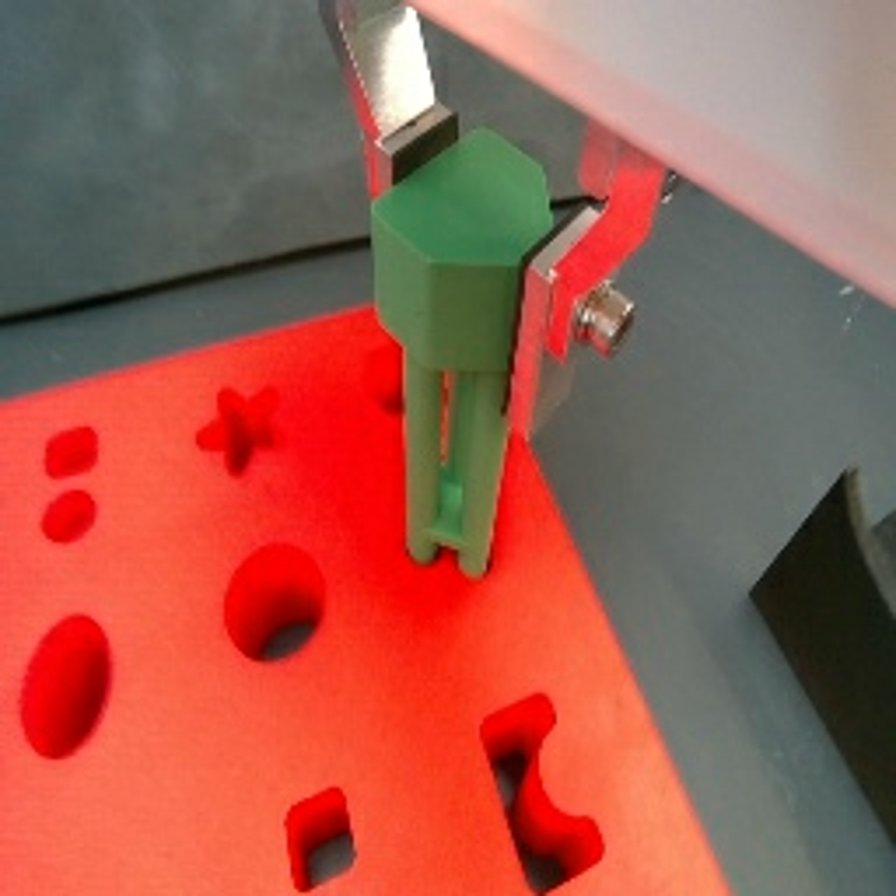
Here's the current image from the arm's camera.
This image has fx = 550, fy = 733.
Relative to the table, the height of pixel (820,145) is 20.1cm.
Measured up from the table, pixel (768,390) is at 0.0cm.
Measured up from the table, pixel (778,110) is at 20.2cm.
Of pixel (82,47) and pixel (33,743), pixel (82,47) is higher.
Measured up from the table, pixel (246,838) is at 4.9cm.
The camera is 23.0cm above the table.
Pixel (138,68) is 7.8cm above the table.
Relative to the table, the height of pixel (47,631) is 4.9cm.
